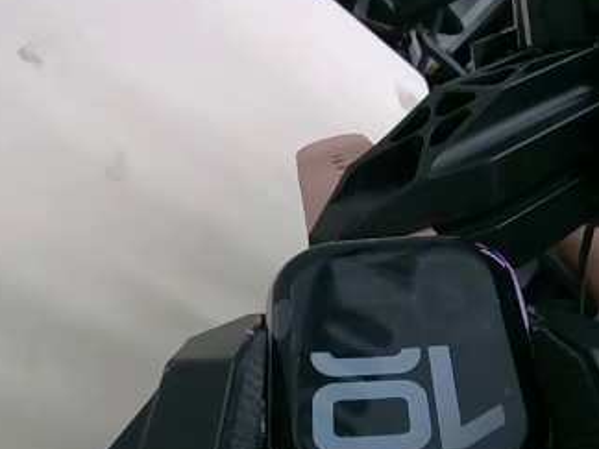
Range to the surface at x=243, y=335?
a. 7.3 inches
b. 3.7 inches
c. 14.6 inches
b.
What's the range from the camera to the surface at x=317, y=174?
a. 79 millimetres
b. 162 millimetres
b.
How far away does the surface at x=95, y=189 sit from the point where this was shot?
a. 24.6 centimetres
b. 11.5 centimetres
a.
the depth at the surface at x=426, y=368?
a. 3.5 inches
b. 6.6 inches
a.
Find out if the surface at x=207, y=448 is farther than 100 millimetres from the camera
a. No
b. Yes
a.
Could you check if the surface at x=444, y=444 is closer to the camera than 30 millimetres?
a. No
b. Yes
a.
